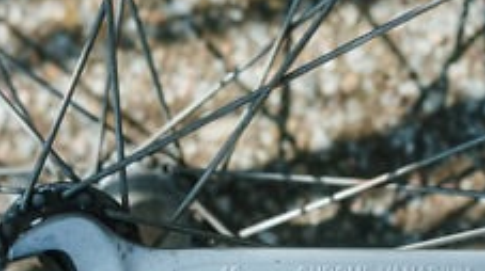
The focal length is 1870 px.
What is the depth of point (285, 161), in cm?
69.6
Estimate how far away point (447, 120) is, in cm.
69.3
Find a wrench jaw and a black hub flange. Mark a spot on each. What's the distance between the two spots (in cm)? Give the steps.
Wrench jaw: pixel (84, 269), depth ≈ 51.1 cm
Black hub flange: pixel (60, 205), depth ≈ 52.3 cm
Difference in the image plane ≈ 2.0 cm
Depth difference = 52.3 - 51.1 = 1.2 cm
Distance = sqrt(difference in the image plane^2 + depth difference^2) = sqrt(2.0^2 + 1.2^2) = 2.3 cm
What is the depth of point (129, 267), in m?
0.509
